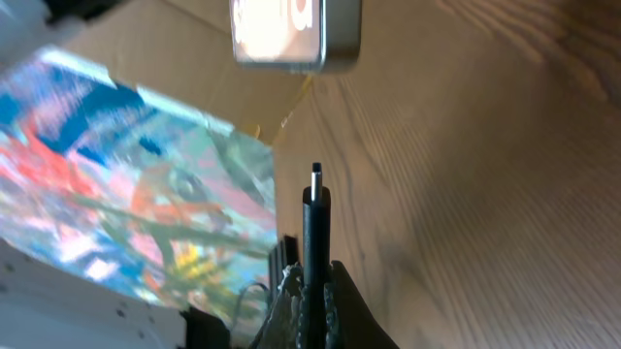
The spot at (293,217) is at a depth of 55.3 centimeters.
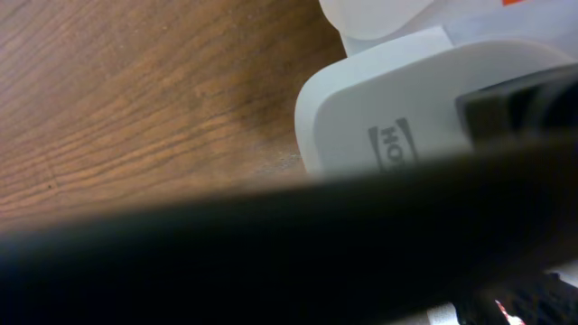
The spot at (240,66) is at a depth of 13.7 centimeters.
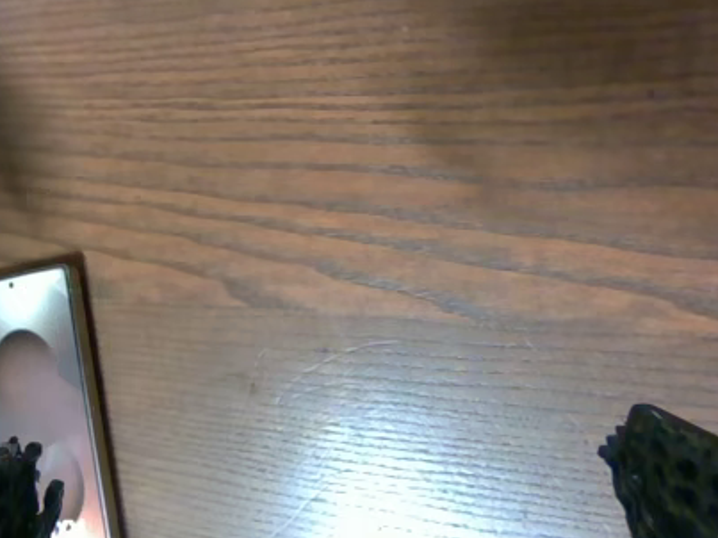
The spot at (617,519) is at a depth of 8.8 centimeters.
